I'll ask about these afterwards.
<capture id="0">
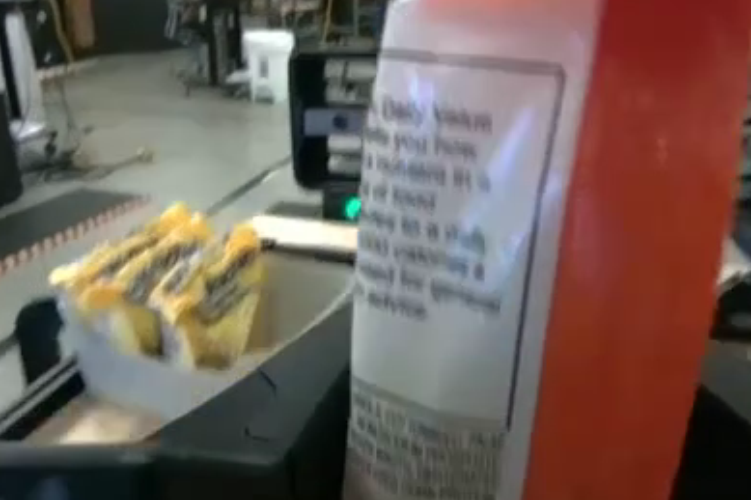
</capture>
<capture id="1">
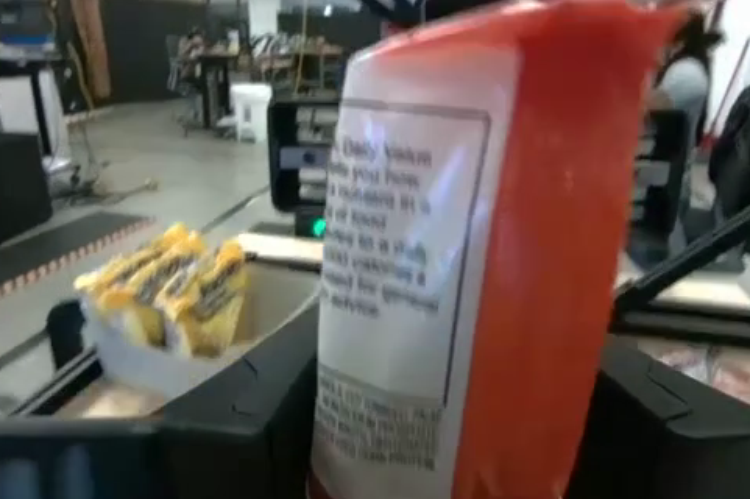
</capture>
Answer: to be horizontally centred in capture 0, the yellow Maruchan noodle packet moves right.
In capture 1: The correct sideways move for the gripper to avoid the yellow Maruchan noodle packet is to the right.
